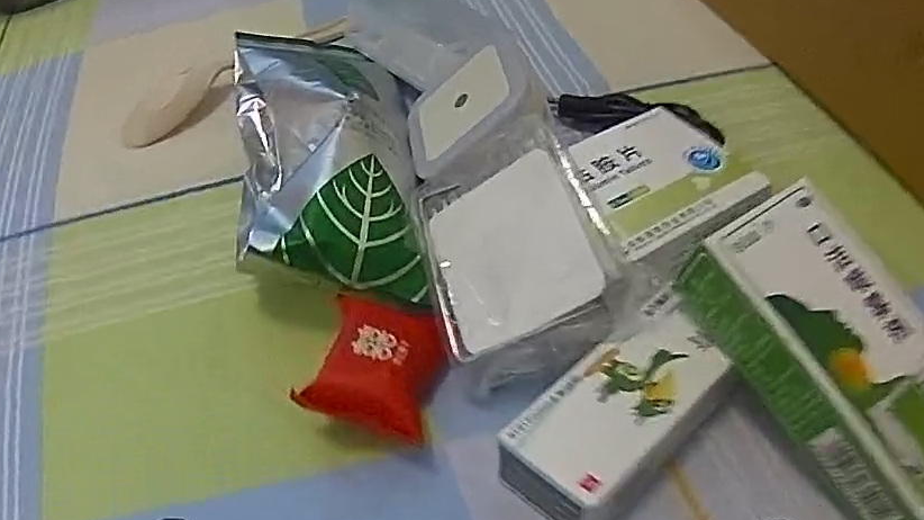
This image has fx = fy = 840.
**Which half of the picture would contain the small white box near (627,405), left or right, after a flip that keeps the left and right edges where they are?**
right

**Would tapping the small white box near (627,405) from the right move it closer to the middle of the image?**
yes

